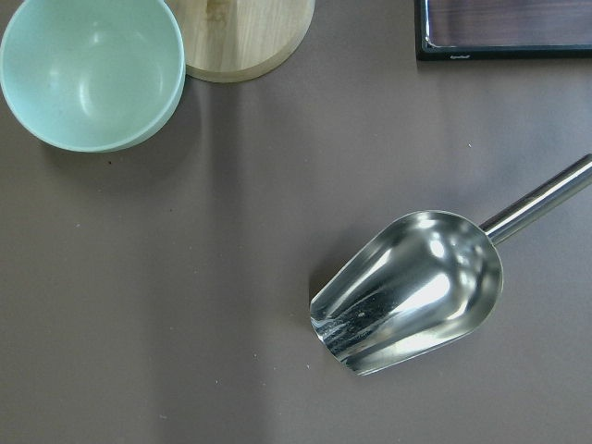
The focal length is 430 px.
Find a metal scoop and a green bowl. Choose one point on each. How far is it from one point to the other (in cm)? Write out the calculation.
Metal scoop: pixel (412, 291), depth ≈ 32.2 cm
Green bowl: pixel (90, 72), depth ≈ 35.1 cm
Offset in the image plane ≈ 31.1 cm
Depth offset = 35.1 − 32.2 = 2.9 cm
Total distance = √(offset in the image plane² + depth offset²) = √(31.1² + 2.9²) = 31.2 cm
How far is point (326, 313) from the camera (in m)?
0.333
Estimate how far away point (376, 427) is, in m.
0.342
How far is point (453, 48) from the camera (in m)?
0.349
